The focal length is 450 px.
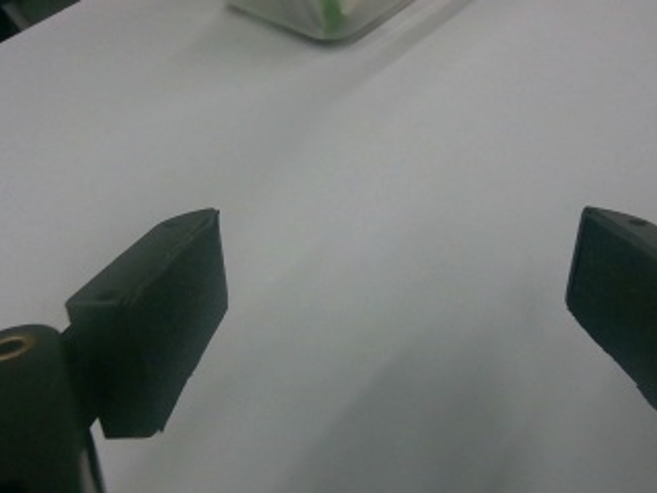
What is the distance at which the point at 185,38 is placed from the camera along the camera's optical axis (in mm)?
298

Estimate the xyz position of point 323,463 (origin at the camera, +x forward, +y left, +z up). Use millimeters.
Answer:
(120, 1, -58)

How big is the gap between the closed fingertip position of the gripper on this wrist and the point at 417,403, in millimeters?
38

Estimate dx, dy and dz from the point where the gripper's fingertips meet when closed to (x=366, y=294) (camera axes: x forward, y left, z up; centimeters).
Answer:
(3.6, 0.7, -0.8)

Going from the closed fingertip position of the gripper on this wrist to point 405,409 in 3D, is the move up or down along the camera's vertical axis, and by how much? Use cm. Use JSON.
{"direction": "down", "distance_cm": 3.8}

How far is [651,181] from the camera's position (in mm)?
146

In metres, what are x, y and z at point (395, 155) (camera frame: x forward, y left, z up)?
(0.185, -0.028, 0.038)

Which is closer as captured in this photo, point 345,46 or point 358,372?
point 358,372

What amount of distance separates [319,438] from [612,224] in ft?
0.30

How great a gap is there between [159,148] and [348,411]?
165 millimetres

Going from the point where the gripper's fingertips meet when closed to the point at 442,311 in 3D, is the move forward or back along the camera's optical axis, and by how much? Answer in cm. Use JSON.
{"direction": "forward", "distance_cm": 2.5}

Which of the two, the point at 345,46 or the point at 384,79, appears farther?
the point at 345,46

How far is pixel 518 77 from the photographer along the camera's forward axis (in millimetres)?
196

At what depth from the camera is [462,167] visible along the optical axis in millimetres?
171

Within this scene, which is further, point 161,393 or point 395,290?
point 395,290

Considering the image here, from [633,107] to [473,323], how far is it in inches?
4.60

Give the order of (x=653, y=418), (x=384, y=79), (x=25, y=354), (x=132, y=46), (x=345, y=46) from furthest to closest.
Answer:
(x=132, y=46), (x=345, y=46), (x=384, y=79), (x=653, y=418), (x=25, y=354)

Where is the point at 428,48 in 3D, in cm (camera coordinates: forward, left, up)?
(22.6, -5.2, 10.3)

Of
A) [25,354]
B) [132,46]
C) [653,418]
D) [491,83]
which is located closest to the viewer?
[25,354]

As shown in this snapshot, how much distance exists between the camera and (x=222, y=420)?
0.14m

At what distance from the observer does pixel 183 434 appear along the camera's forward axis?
0.444 ft

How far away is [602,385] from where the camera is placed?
0.370 ft

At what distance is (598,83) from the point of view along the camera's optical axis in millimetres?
181

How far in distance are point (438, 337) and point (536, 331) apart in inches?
1.13

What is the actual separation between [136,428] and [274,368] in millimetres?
66

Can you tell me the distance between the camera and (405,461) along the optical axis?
0.377 ft
